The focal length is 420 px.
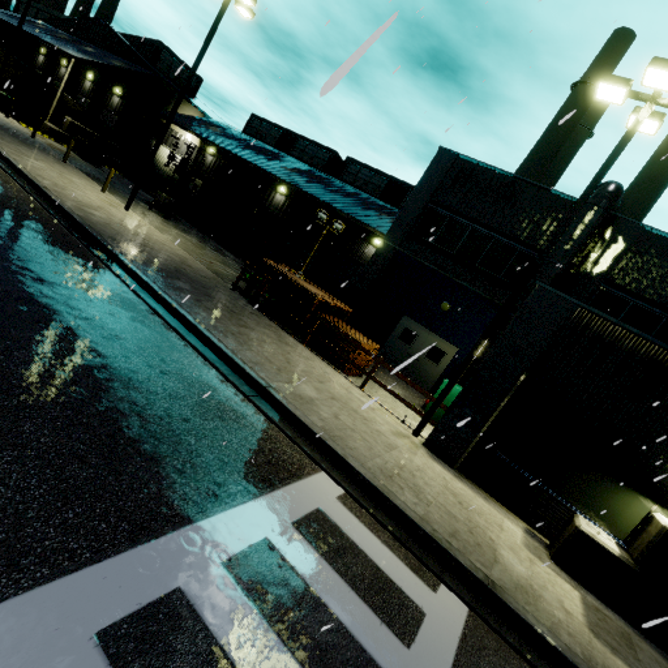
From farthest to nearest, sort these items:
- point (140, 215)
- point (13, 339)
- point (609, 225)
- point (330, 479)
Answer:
point (140, 215), point (609, 225), point (330, 479), point (13, 339)

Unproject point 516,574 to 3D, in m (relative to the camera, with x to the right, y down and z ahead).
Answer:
(3.08, 4.13, 7.41)

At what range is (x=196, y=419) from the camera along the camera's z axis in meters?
6.34

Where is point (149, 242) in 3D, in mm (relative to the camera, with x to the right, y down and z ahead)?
(-6790, -3354, 14772)

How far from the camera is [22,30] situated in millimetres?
29906

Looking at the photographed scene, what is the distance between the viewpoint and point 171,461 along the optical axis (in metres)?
5.11

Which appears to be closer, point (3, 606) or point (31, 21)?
point (3, 606)

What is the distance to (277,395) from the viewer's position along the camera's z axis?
27.4 feet

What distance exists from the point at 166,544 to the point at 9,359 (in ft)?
10.5

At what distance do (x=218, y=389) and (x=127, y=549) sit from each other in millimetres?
4219

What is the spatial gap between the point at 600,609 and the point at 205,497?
795 cm

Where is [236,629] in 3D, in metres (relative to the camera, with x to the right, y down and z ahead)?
(-0.87, 2.62, 3.62)

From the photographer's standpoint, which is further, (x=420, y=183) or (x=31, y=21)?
(x=31, y=21)

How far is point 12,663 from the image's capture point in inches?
97.3

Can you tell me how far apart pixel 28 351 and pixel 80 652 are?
406cm

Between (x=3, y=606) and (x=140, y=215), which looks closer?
(x=3, y=606)

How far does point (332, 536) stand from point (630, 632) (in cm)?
651

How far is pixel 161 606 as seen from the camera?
339 centimetres

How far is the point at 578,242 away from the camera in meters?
16.7

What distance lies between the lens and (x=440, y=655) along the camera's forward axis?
4.90 metres

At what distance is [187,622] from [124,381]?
374cm

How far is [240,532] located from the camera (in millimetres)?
4719

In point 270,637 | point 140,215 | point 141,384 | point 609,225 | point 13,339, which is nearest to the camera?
point 270,637
